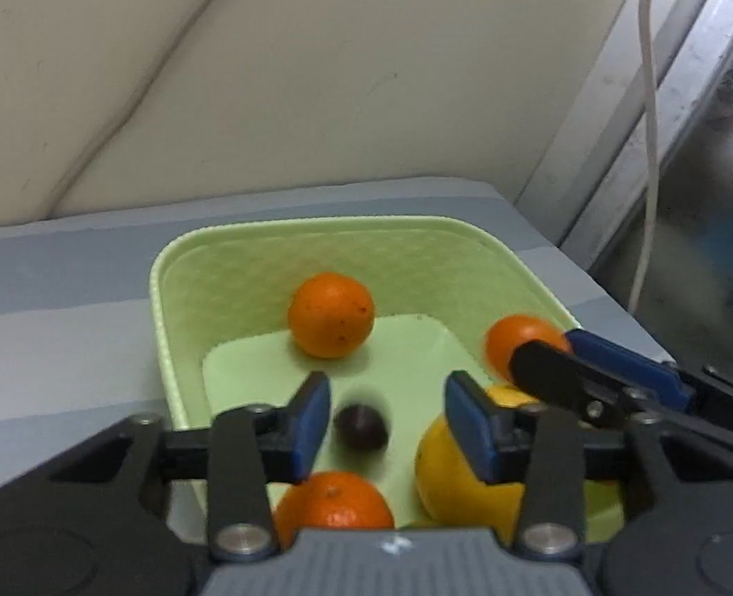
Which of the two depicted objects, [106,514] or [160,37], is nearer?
[106,514]

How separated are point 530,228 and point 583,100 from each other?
149 millimetres

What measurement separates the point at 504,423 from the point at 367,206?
0.269 m

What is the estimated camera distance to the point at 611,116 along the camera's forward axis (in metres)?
0.412

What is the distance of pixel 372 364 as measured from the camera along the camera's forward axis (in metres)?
0.248

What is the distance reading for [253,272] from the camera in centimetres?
22.1

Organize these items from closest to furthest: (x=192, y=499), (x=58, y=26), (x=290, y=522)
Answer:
(x=290, y=522)
(x=192, y=499)
(x=58, y=26)

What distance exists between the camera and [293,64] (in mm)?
281

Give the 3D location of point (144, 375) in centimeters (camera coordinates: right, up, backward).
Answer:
(-9.5, -3.4, -20.6)

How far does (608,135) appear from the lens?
0.430 meters

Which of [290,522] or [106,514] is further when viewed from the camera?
[290,522]

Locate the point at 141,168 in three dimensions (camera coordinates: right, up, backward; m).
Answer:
(-0.135, 0.075, -0.281)

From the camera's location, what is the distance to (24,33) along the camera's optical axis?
0.185 m

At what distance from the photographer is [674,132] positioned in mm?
399

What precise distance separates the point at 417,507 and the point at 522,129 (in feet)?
1.166

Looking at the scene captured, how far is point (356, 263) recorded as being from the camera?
0.815 ft

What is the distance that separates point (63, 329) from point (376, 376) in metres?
0.150

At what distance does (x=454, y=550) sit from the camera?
0.059m

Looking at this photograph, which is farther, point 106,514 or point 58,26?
point 58,26

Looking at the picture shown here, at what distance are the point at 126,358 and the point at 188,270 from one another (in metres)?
0.054

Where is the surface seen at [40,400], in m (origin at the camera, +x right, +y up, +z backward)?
(-0.134, -0.044, -0.179)

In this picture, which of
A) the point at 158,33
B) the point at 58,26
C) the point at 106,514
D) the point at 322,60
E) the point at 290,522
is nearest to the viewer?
the point at 106,514

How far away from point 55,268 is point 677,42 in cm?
51.3
